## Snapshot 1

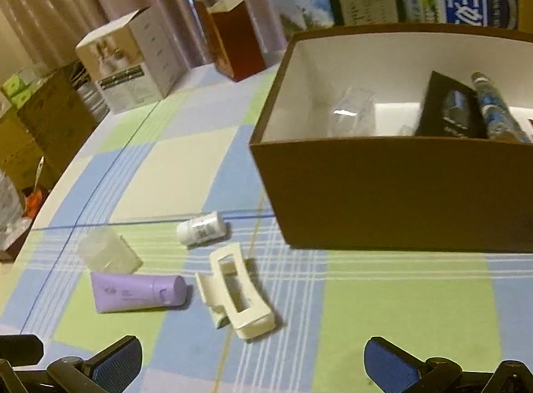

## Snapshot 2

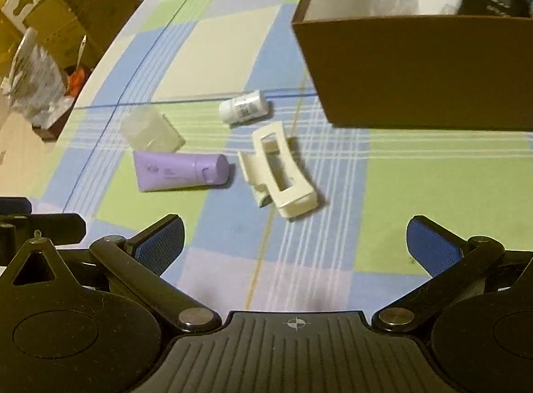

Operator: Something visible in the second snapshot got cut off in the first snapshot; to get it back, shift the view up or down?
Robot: Down.
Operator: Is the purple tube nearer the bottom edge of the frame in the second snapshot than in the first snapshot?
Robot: No.
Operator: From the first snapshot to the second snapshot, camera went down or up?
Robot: Down.
